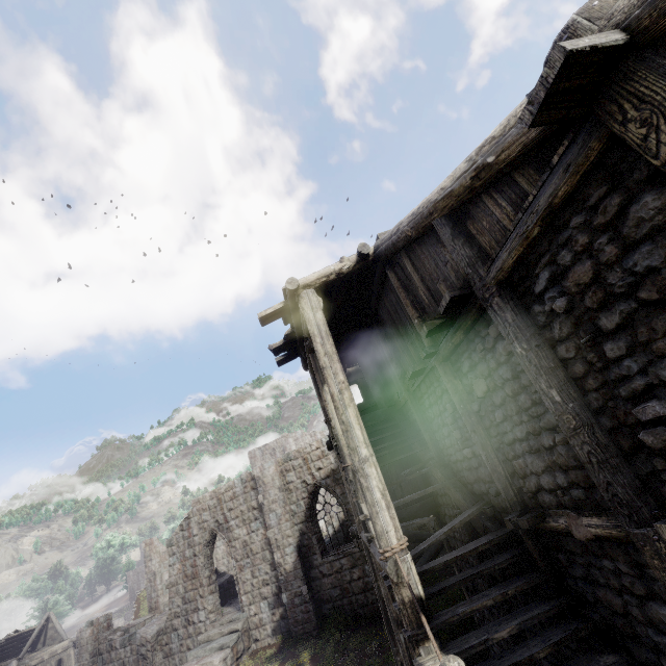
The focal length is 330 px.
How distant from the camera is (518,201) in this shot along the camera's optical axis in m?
3.58

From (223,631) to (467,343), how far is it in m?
18.5

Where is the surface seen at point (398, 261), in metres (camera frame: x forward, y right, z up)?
(7.15, 1.40, 1.53)

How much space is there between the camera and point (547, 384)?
11.9ft

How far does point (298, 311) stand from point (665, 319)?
21.4 feet

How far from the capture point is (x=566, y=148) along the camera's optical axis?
2.82 m

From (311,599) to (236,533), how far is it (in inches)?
198

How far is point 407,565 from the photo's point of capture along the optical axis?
4945 mm

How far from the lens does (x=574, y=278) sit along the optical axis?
313cm

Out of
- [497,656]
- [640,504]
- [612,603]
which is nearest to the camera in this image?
[640,504]

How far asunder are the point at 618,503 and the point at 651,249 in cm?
235

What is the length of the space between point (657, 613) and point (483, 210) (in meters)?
4.54

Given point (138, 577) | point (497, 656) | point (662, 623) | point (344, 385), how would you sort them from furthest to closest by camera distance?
point (138, 577)
point (344, 385)
point (497, 656)
point (662, 623)

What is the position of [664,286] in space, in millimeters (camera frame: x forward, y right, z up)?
(2434, 2422, 338)

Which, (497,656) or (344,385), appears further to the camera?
(344,385)

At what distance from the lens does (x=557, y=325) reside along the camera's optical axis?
3.49m

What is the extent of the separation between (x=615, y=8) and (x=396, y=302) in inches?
230

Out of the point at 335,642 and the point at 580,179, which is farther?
the point at 335,642

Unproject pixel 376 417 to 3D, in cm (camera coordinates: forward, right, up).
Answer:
(1052, 136, -268)

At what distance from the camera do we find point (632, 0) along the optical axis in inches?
81.5

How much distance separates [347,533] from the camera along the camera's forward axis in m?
20.4

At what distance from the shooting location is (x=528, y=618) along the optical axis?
14.4ft

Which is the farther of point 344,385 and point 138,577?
point 138,577
